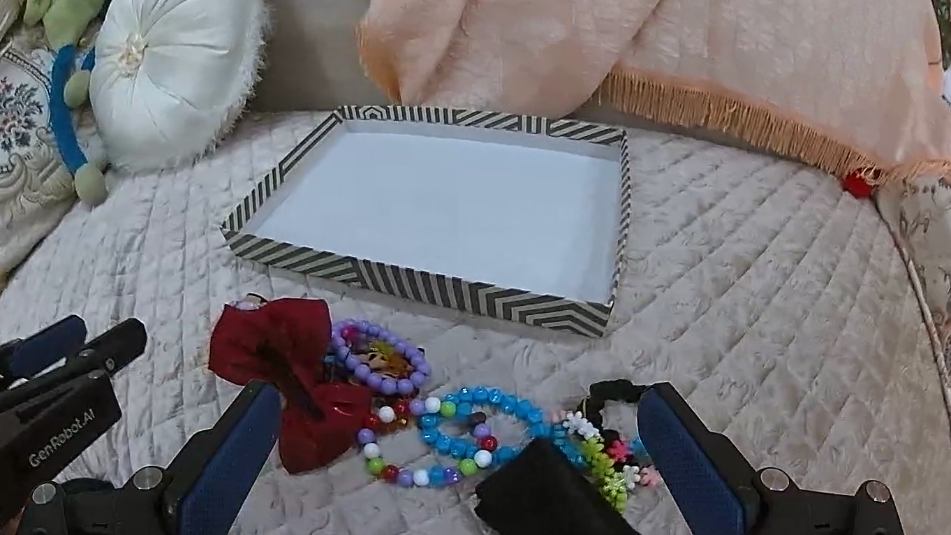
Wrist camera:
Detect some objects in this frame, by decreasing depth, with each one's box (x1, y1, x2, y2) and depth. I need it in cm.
multicolored bead bracelet: [330, 319, 432, 397], 26.8 cm
blue bead bracelet: [419, 386, 550, 469], 23.8 cm
dark red bow: [209, 298, 371, 474], 22.4 cm
flower hair tie: [553, 380, 661, 511], 20.1 cm

